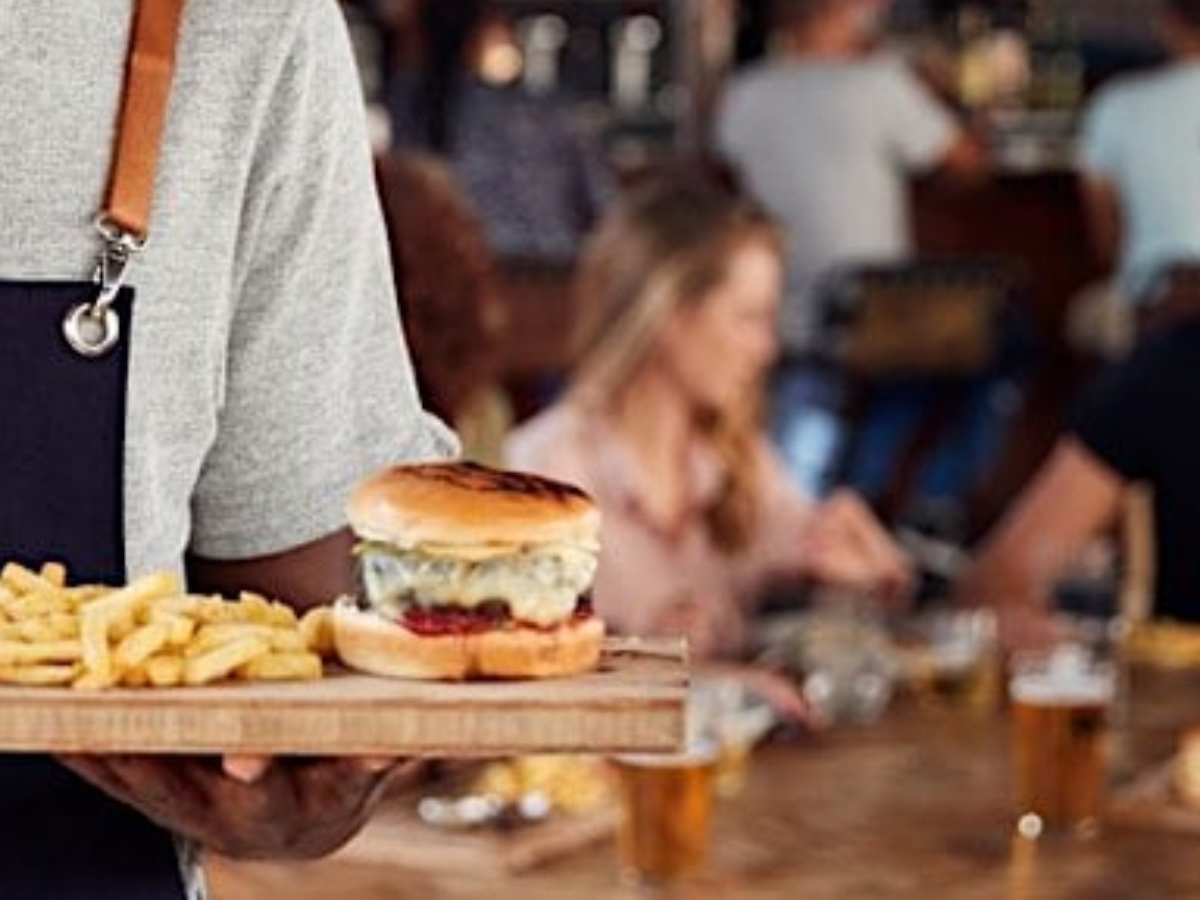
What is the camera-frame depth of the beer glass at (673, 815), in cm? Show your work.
Edges: (667, 753), (666, 884)
Physical span parallel to the image plane ≈ 11.0 cm
Apparent span = √((667 - 666)² + (884 - 753)²) = 131 px
Focal length ≈ 3710 px
Depth = focal length × physical span / apparent span = 3710 × 11.0 / 131 = 311.5 cm
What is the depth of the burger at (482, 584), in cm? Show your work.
Edges: (325, 627), (606, 627)
Physical span parallel to the image plane ≈ 10.9 cm
Apparent span = 606 - 325 = 281 px
Depth = focal length × physical span / apparent span = 3710 × 10.9 / 281 = 143.9 cm
